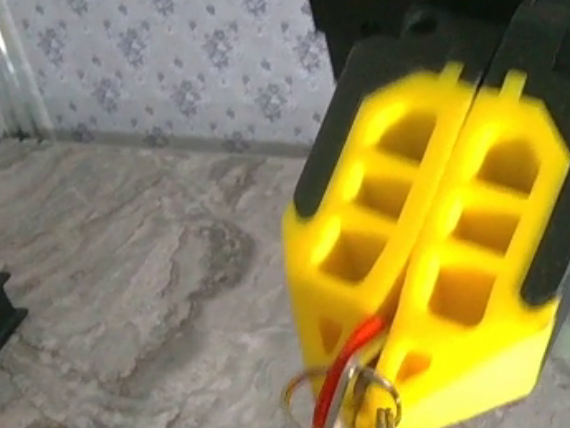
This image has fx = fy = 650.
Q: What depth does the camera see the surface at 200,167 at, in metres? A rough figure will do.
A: Somewhere near 0.76 metres.
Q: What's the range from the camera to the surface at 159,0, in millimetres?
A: Its depth is about 795 millimetres.
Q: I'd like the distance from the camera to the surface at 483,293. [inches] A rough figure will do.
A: I'd estimate 4 inches.
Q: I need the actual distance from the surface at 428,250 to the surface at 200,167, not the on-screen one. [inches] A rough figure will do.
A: About 26 inches apart.
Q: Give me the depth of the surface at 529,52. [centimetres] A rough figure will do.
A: That's 11 centimetres.
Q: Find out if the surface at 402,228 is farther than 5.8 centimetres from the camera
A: Yes
